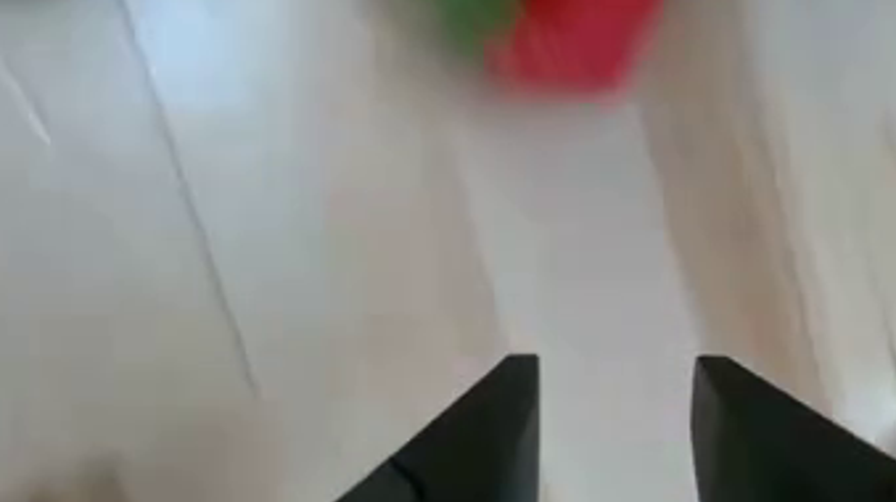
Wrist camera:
How far does the strawberry near x=585, y=1 sit from the gripper fingertips? -> 2.5 inches
